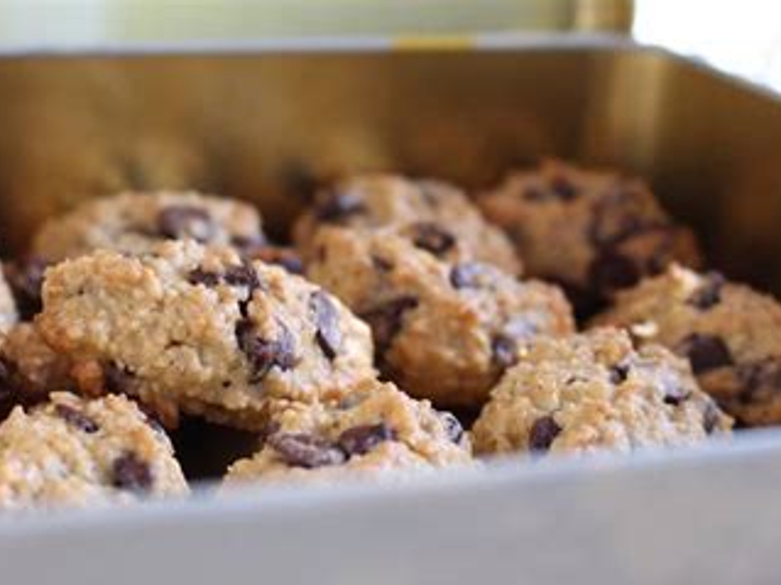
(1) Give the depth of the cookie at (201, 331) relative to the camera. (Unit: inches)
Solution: about 13.5 inches
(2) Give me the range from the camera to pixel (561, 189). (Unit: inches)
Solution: about 18.1 inches
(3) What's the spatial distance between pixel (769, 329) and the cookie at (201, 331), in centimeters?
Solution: about 11.6 centimeters
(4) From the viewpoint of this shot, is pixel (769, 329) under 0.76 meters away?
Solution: yep
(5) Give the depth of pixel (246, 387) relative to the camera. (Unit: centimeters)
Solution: about 34.7 centimeters
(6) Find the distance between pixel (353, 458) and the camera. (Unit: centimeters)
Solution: about 31.9 centimeters
